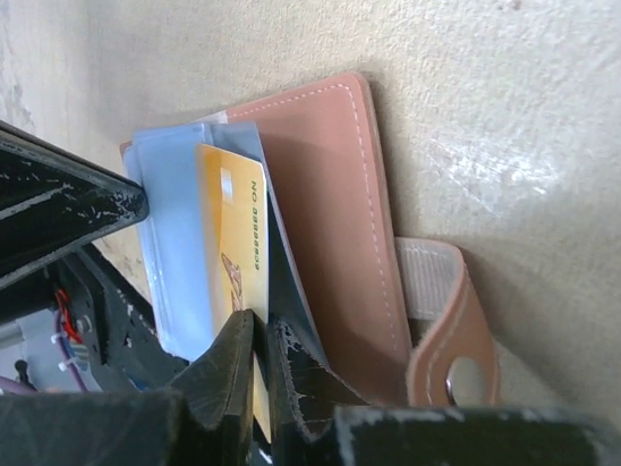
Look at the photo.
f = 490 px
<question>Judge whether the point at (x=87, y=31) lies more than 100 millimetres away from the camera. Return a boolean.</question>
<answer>true</answer>
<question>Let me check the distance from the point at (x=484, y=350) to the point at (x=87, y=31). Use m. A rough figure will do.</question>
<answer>Around 0.23 metres, point to point.</answer>
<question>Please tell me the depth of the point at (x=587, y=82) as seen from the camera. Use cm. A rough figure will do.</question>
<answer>About 9 centimetres.</answer>
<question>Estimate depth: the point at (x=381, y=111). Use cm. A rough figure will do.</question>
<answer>It's about 12 centimetres away.</answer>
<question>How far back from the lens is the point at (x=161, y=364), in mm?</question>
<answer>It's roughly 278 millimetres from the lens.</answer>
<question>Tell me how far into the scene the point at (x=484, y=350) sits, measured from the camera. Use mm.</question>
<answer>Roughly 102 millimetres.</answer>
